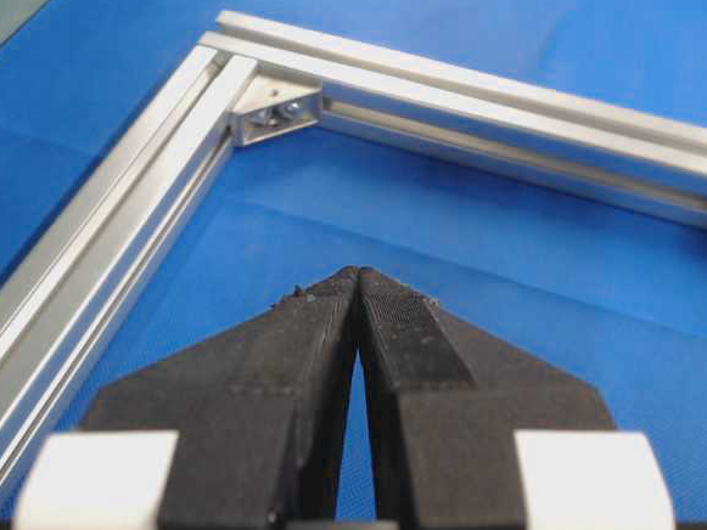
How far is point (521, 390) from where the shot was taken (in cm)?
7.7

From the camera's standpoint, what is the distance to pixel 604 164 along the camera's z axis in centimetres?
29.7

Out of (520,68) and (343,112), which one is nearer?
(343,112)

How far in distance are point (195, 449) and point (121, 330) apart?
0.200m

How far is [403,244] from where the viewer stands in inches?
11.47

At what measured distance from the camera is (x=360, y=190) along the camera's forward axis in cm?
30.8

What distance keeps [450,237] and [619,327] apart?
6.9cm

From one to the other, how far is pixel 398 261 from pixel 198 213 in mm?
78

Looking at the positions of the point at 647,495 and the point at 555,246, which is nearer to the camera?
the point at 647,495

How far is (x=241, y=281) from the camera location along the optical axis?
0.275 meters

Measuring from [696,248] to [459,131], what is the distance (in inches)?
4.04

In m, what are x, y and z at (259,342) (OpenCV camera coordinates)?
(-0.012, 0.010, 0.097)

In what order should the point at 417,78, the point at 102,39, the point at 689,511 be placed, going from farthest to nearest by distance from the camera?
the point at 102,39 > the point at 417,78 > the point at 689,511

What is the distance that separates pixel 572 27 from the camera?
1.292ft

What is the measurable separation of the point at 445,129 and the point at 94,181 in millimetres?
138

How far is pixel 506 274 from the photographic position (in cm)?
28.6

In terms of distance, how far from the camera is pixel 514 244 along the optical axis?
29.5cm

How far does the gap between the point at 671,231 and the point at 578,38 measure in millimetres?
130

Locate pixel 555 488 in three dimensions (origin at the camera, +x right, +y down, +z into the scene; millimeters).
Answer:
(17, 18, 64)

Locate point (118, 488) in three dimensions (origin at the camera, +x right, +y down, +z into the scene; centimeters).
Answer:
(-1.9, 1.8, 6.4)

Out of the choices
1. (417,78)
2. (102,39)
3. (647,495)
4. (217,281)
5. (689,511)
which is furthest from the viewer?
(102,39)

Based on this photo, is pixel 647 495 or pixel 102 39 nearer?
pixel 647 495

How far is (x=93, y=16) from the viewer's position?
0.372 metres
